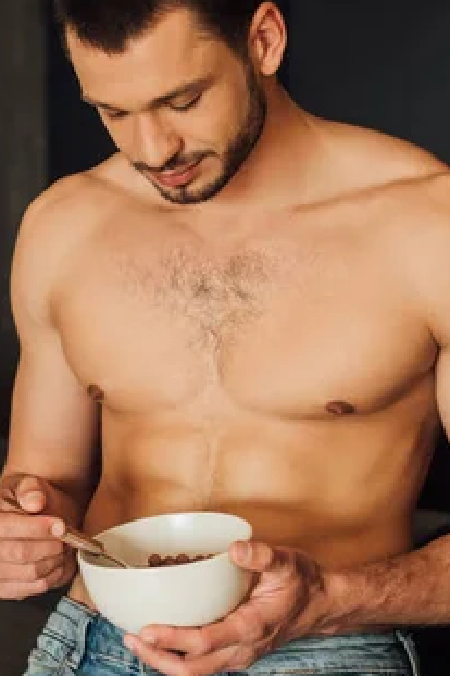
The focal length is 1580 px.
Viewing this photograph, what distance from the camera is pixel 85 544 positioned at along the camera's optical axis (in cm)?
123

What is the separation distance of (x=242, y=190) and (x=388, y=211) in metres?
0.15

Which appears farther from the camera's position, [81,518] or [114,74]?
[81,518]

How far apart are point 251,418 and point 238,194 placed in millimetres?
208

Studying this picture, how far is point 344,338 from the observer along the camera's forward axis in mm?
1373

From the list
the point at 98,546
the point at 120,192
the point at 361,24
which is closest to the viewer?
the point at 98,546

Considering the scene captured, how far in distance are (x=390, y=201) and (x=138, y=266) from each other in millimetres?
246

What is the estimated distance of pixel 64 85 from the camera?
3782mm

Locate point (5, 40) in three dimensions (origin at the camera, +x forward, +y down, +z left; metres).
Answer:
(3.59, -0.68, 0.50)

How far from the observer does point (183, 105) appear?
1.33 meters

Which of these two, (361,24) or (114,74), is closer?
(114,74)

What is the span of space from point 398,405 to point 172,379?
204mm

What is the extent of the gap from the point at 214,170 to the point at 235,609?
0.39m

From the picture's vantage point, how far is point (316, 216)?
4.64 feet

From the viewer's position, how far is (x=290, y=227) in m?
1.42

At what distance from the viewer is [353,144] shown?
1437 millimetres

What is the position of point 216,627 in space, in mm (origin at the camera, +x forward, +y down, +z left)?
(1154, 210, 7)

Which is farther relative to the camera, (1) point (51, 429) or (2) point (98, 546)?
(1) point (51, 429)

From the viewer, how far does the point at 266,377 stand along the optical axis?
1.39 meters

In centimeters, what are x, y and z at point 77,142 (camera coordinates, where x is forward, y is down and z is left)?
(380, -47, 36)

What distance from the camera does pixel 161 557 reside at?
1269mm

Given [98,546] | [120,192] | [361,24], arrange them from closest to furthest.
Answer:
1. [98,546]
2. [120,192]
3. [361,24]

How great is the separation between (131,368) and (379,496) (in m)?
0.25
